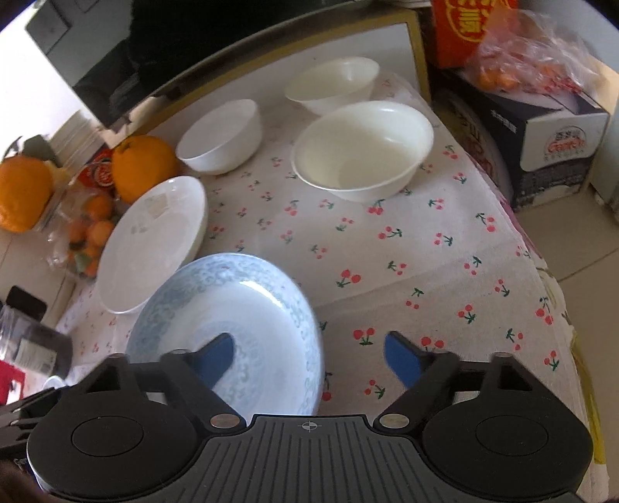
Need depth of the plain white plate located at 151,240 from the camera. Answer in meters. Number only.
0.311
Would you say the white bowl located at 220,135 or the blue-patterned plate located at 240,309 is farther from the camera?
white bowl
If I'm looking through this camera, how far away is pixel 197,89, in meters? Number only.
0.333
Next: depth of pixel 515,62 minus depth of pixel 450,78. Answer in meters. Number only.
-0.163
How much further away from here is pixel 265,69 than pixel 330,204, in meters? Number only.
0.086
